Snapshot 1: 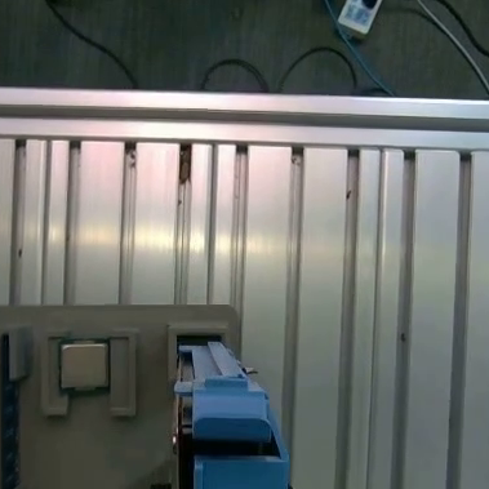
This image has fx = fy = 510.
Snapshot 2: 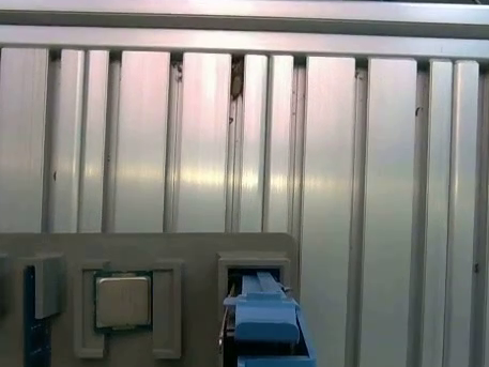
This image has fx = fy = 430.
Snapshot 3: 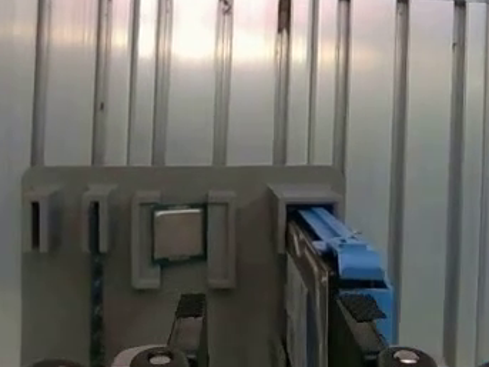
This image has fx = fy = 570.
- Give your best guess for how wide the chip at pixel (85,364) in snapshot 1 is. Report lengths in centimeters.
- ~3.1cm
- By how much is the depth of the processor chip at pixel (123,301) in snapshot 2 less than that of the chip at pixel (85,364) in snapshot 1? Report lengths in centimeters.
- 9.5cm
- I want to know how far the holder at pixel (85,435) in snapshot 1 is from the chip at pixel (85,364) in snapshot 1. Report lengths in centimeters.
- ~5.2cm
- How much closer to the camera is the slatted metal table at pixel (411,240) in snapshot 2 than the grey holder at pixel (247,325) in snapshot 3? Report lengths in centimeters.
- 9.1cm
